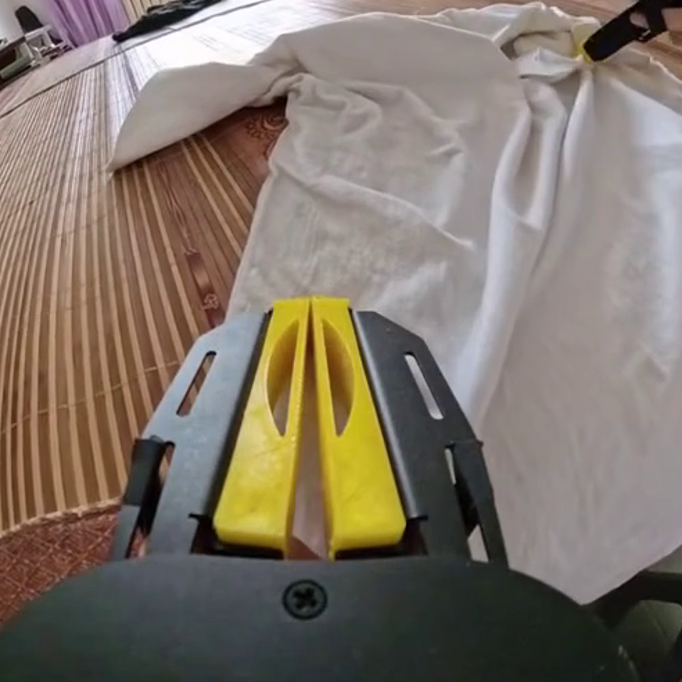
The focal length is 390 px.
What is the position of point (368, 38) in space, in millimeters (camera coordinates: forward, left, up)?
(333, -35, 312)

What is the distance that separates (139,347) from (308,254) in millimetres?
129

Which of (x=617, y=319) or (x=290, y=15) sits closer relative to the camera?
(x=617, y=319)

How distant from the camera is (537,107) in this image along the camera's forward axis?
0.303 m

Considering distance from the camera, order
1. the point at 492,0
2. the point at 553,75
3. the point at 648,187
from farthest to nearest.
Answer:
the point at 492,0
the point at 553,75
the point at 648,187

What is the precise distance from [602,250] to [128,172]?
0.452 meters

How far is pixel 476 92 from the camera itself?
1.079ft

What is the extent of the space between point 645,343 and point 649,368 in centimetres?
1.5

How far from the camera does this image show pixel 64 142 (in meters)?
0.474

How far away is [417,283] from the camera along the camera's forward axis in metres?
0.225

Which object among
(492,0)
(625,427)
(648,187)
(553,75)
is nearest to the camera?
(625,427)

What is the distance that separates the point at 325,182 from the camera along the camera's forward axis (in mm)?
290

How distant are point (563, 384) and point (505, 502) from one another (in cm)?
6.6

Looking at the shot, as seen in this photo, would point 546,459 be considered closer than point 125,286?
Yes

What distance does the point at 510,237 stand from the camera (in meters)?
0.216

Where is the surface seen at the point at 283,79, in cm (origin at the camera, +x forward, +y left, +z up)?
(37.3, 6.0, 29.0)

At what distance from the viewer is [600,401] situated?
17.6 cm

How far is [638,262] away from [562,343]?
0.087 meters

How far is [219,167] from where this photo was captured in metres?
0.344

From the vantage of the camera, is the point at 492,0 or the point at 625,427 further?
the point at 492,0

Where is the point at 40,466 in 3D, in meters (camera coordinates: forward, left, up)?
(0.192, 0.182, -0.083)

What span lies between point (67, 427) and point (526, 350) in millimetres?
273

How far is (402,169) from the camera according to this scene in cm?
28.7
